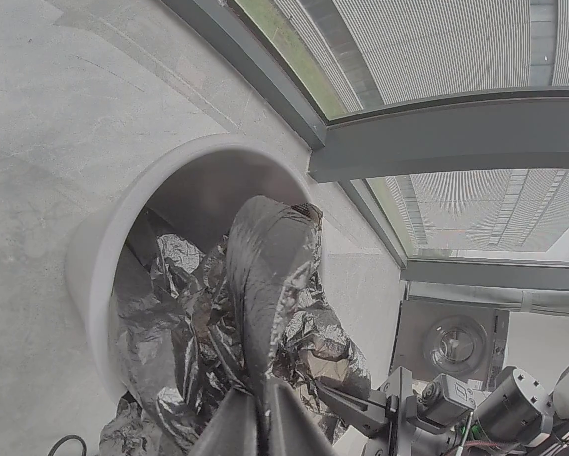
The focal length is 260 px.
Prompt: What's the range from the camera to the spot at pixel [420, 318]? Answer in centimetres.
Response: The depth is 183.5 centimetres.

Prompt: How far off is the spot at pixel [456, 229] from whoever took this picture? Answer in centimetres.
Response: It's 133.7 centimetres away.

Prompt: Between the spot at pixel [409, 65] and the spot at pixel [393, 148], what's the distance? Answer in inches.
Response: Straight line: 7.8 inches.

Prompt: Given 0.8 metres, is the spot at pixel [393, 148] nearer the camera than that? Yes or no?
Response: Yes

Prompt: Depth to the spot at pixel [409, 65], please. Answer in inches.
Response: The spot at pixel [409, 65] sits about 19.8 inches away.

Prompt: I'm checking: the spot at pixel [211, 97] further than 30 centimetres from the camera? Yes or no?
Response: Yes

